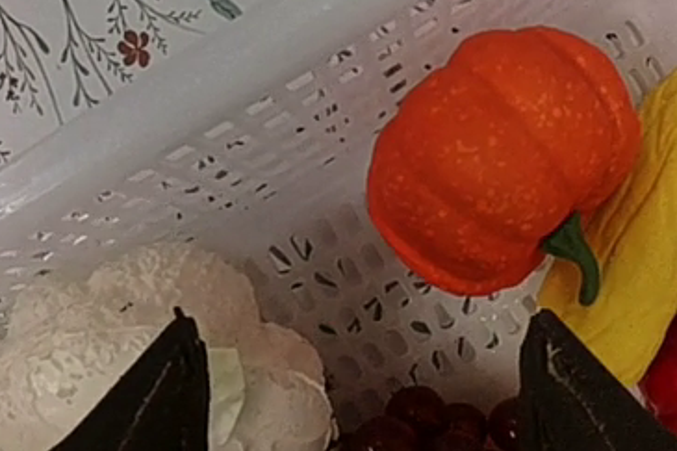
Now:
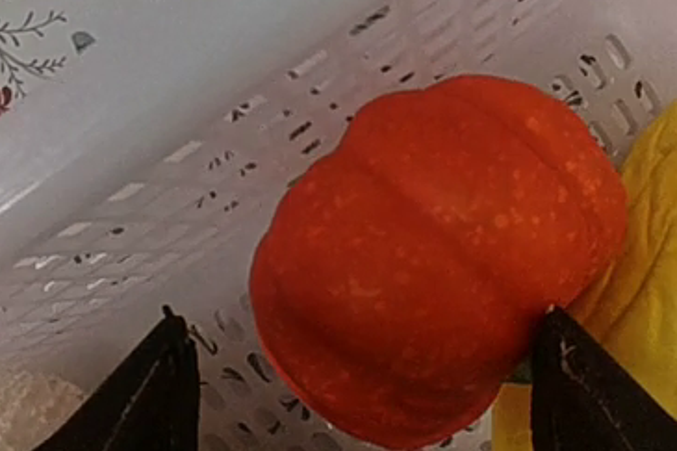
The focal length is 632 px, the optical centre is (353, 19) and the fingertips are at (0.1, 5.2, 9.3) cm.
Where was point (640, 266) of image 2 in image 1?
[651, 172]
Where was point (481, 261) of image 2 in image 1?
[542, 137]
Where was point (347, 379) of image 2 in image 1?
[443, 217]
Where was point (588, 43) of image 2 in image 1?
[612, 24]
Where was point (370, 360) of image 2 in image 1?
[462, 201]
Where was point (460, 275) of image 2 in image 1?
[529, 144]
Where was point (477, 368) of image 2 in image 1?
[533, 211]
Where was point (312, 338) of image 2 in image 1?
[423, 186]
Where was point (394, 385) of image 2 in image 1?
[475, 222]
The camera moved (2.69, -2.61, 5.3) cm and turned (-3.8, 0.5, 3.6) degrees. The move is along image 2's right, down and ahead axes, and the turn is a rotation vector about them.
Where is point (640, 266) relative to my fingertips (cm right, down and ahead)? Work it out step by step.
In image 1: (651, 172)
Lens distortion: too large to triangulate
Depth ~ 12.3 cm
Right of the camera ~ 6.4 cm
Down from the camera ~ 5.5 cm
Offset = (right, down, depth) - fingertips = (6.4, 5.5, 12.3) - (0.1, 5.2, 9.3) = (6.3, 0.3, 3.0) cm
Between the fingers? no
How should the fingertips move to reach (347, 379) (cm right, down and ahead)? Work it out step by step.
In image 1: (443, 217)
Lens distortion: too large to triangulate
Depth ~ 9.1 cm
Right of the camera ~ -0.1 cm
Down from the camera ~ 5.8 cm
Offset = (right, down, depth) - fingertips = (-0.1, 5.8, 9.1) - (0.1, 5.2, 9.3) = (-0.2, 0.6, -0.2) cm
Between the fingers? yes
